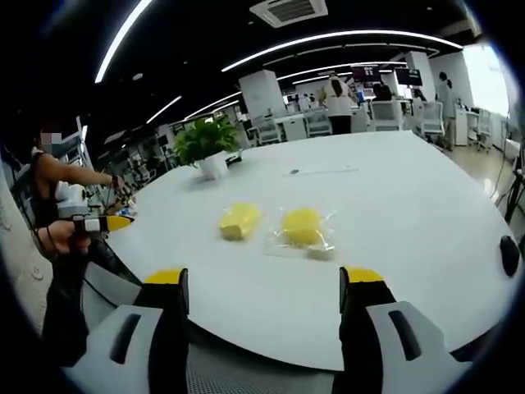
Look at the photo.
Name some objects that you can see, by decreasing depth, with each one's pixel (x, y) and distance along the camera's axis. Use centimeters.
1. white office chair: [145, 176]; 475.8 cm
2. white office chair: [268, 131]; 340.6 cm
3. white desk: [294, 126]; 308.8 cm
4. white office chair: [317, 122]; 298.8 cm
5. black monitor: [360, 74]; 227.7 cm
6. white office chair: [386, 116]; 184.3 cm
7. green potted plant: [204, 146]; 77.3 cm
8. yellow sponge: [236, 224]; 39.2 cm
9. clear plastic bag: [279, 242]; 35.7 cm
10. yellow sponge: [302, 226]; 32.5 cm

